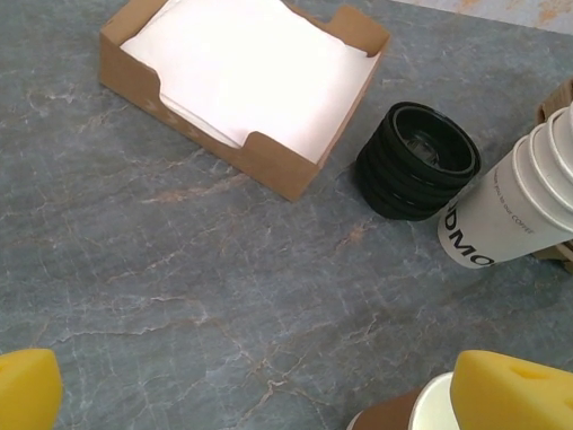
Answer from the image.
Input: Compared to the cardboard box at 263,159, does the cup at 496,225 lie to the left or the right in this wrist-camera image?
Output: right
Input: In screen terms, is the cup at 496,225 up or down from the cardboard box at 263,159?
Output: down
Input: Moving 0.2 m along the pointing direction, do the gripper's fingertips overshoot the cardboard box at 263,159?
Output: No
